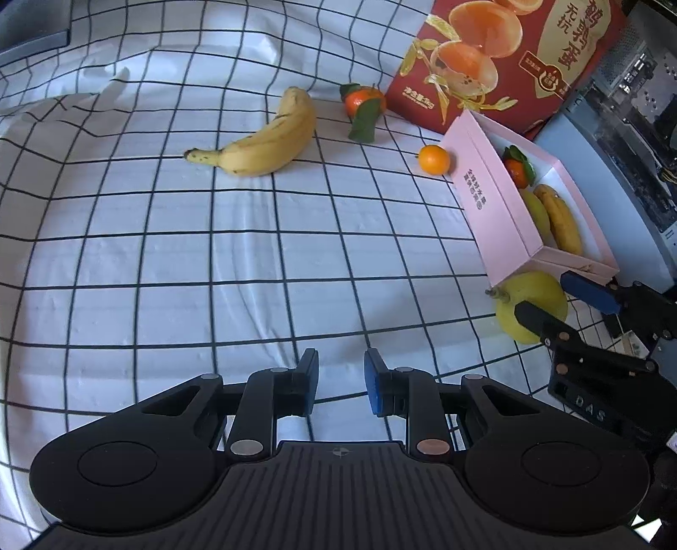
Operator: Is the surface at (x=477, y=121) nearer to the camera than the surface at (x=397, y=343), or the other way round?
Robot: surface at (x=397, y=343)
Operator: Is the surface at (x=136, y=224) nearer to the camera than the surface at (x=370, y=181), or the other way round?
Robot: surface at (x=136, y=224)
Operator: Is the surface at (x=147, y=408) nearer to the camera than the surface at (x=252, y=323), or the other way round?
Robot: surface at (x=147, y=408)
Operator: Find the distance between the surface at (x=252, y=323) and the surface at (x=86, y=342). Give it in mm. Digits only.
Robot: 105
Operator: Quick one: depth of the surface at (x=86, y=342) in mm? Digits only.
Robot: 137
